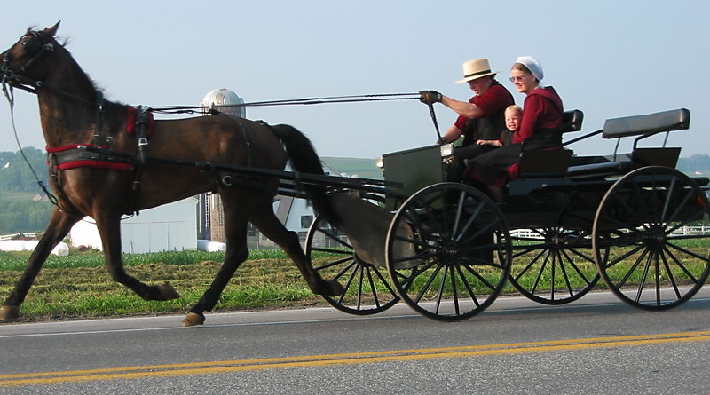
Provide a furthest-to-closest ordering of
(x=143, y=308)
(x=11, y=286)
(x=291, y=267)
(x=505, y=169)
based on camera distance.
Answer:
(x=291, y=267) > (x=11, y=286) > (x=143, y=308) > (x=505, y=169)

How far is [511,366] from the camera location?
11.0m

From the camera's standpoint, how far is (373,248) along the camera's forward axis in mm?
17047

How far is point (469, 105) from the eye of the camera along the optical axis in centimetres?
1672

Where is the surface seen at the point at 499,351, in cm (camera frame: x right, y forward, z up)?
(97, 1208, -104)

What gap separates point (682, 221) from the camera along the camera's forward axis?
16984 mm

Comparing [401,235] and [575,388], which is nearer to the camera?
[575,388]

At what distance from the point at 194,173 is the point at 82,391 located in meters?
6.59

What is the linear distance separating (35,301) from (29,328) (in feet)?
23.8

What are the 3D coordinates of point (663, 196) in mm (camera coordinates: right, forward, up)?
(2926, 16953, 8)

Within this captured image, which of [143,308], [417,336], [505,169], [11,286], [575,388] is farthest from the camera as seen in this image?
[11,286]

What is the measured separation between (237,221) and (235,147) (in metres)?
0.70

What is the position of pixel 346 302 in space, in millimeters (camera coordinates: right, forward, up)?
(-94, 19859, -1164)

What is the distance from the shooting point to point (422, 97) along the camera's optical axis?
16.6 m

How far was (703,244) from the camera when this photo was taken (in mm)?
64562

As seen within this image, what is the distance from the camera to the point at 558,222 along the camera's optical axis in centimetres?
1686

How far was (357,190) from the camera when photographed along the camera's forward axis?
1708 cm

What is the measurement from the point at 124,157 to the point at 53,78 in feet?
3.79

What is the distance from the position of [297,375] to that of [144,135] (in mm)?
5804

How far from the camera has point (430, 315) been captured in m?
14.7

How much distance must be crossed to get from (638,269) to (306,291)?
9.20m

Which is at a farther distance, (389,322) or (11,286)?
(11,286)

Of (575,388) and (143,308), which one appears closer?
(575,388)
